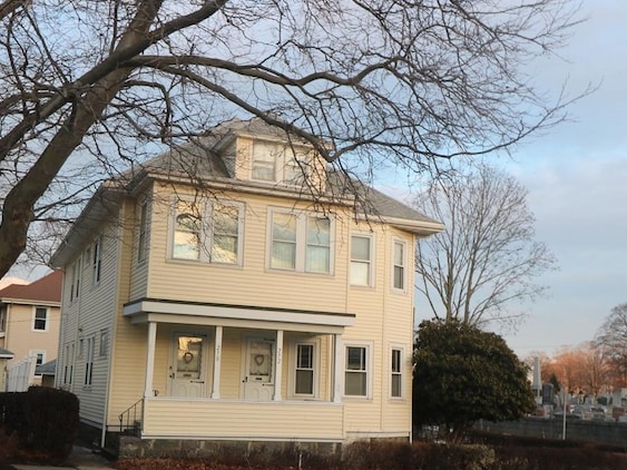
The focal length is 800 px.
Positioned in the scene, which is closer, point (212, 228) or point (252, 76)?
point (252, 76)

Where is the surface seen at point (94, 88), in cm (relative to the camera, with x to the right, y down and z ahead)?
(-336, -224, 1221)

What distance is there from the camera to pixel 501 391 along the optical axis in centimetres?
2269

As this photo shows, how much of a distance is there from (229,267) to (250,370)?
3.15 metres

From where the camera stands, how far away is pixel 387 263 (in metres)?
23.5

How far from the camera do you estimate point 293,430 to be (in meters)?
20.0

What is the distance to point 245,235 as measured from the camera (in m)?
20.8

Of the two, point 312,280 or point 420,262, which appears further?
point 420,262

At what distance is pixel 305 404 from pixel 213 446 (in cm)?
262

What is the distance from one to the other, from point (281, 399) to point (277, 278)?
3.14 m

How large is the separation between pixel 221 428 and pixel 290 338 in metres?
3.85

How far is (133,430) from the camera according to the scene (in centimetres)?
1931

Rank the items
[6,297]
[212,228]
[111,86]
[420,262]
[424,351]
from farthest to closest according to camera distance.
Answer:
[6,297] > [420,262] > [424,351] > [212,228] > [111,86]

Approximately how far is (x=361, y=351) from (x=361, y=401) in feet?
4.62

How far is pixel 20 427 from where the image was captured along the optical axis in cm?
1667

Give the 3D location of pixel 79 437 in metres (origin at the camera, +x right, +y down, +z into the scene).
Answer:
(-6.73, 5.81, 22.97)

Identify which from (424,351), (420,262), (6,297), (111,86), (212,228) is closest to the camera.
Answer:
(111,86)

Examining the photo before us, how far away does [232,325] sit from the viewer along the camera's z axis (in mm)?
20234

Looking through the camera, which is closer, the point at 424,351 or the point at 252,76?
the point at 252,76

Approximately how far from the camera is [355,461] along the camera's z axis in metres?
18.5

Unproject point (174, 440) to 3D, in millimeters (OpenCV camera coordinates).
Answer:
(-3227, 4763, 18539)

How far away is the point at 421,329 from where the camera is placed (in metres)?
24.7

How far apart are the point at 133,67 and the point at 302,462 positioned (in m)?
9.83
